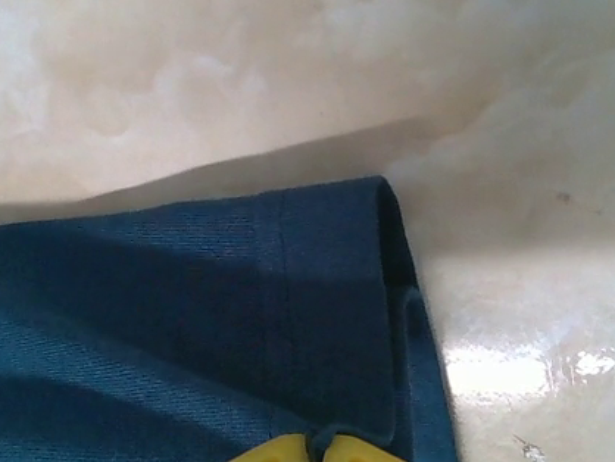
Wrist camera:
Compared with the spot at pixel (x=22, y=272), is the spot at pixel (x=308, y=289) farther from the camera? (yes/no) no
Which is closest to the camera between the spot at pixel (x=499, y=34) and the spot at pixel (x=93, y=267)? spot at pixel (x=499, y=34)
Camera-to-spot at pixel (x=247, y=30) range in mm? Number only. 116
What distance separates the spot at pixel (x=133, y=362) from the camera in mm? Number only. 122
What depth does the camera see the spot at pixel (x=231, y=397) at in mm? Number only. 112
